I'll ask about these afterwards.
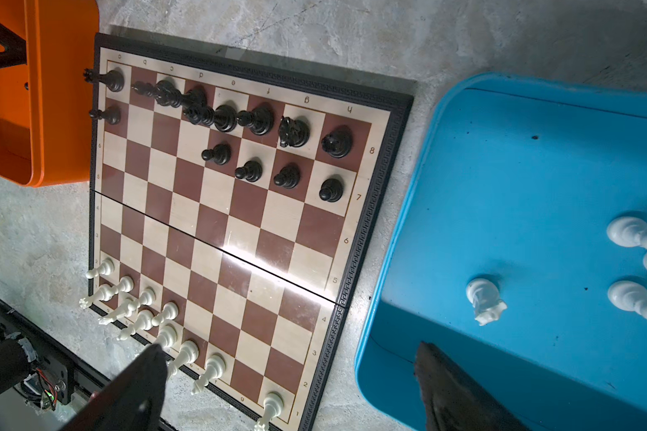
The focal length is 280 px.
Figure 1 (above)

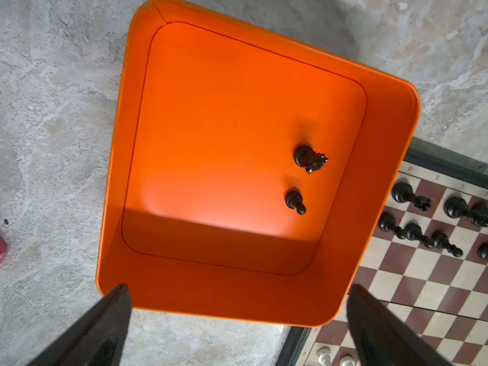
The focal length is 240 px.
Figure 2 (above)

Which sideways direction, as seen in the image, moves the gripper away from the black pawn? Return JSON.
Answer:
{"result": "left"}
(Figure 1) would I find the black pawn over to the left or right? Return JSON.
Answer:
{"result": "left"}
